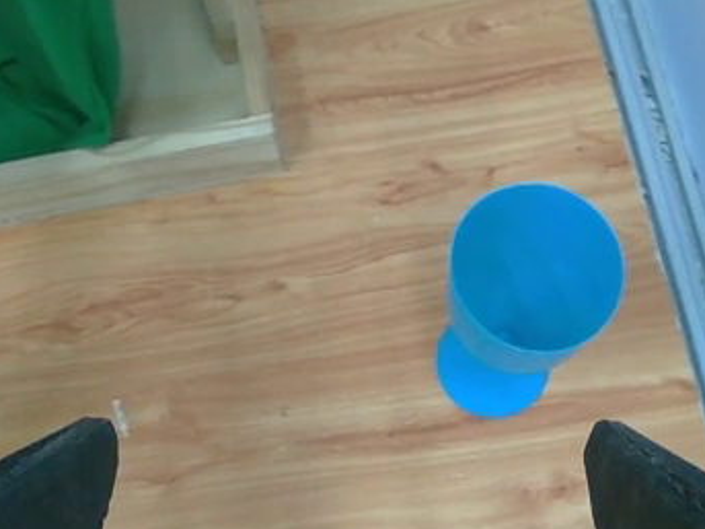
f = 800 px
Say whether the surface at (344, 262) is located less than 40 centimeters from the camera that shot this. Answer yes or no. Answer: no
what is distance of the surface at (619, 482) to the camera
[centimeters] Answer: 12.8
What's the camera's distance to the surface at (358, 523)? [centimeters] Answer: 49.1
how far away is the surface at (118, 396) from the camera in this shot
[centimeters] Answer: 53.3
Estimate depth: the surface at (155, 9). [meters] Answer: 0.642
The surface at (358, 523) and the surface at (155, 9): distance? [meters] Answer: 0.419
